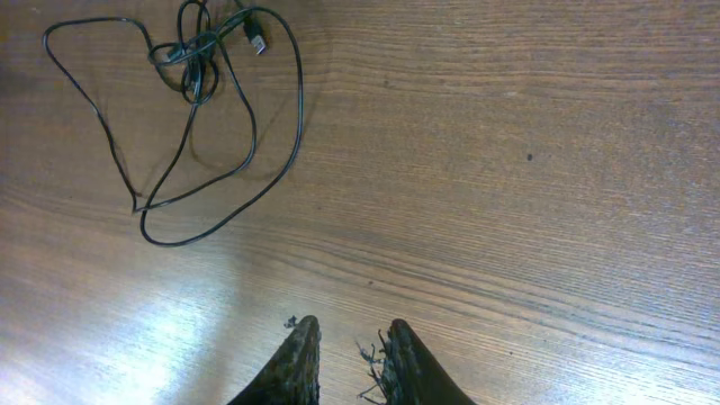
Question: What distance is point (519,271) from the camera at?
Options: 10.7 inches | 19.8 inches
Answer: 10.7 inches

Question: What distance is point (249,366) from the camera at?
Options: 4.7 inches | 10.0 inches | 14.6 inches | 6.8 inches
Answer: 14.6 inches

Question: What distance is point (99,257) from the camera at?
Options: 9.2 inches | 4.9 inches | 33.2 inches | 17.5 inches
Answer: 17.5 inches

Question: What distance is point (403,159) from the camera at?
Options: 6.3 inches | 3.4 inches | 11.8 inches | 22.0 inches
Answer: 11.8 inches

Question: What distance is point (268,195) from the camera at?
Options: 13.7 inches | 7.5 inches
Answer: 13.7 inches

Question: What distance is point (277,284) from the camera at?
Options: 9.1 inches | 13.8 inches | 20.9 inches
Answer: 13.8 inches

